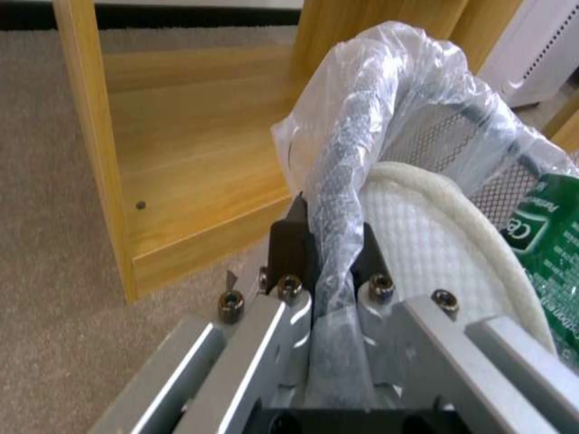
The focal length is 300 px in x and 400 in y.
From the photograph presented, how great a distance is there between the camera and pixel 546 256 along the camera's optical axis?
20.4 centimetres

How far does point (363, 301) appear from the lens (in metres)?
0.098

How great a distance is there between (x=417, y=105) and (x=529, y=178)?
0.368ft

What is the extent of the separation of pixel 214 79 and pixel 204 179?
23.3 cm

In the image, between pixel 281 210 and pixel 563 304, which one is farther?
pixel 281 210

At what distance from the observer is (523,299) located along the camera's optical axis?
0.153 meters

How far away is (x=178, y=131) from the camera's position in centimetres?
54.0

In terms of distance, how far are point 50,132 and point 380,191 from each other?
2.146ft

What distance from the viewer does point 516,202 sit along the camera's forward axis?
0.224 meters

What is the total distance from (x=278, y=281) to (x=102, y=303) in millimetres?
446

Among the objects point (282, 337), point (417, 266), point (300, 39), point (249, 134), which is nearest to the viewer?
point (282, 337)

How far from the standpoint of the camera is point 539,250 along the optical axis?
0.678 feet

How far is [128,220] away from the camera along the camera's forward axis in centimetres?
42.4

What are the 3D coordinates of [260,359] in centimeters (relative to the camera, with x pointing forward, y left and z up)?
(7.4, 0.7, -2.7)

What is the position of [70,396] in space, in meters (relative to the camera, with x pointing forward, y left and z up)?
(0.379, 0.283, -0.174)

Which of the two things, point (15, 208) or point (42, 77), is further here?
point (42, 77)

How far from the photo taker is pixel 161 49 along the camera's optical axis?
79.4cm

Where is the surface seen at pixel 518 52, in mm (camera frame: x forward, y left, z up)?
(1154, -917, 495)

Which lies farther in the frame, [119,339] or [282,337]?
[119,339]

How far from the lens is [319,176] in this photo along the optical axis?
5.02 inches

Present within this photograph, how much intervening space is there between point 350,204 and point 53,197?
1.899ft

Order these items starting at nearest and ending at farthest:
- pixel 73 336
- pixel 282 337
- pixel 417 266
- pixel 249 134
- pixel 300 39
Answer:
pixel 282 337
pixel 417 266
pixel 73 336
pixel 249 134
pixel 300 39
